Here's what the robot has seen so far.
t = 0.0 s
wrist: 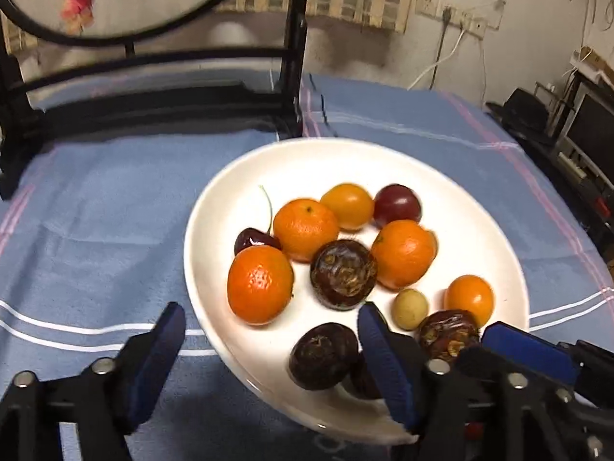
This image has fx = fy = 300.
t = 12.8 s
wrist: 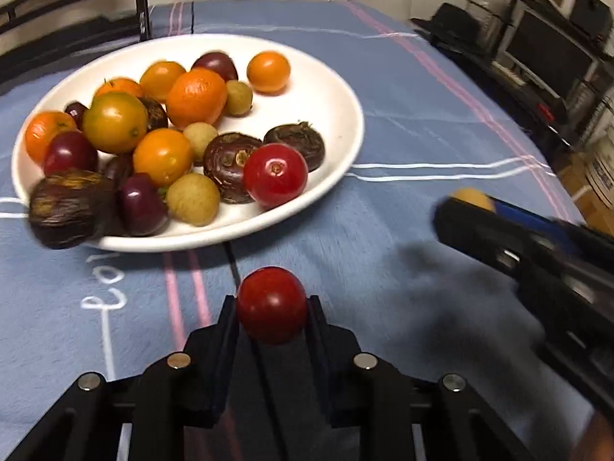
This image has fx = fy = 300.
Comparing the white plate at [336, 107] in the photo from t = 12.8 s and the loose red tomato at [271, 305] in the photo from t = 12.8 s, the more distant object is the white plate.
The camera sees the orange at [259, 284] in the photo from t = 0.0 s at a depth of 15 cm.
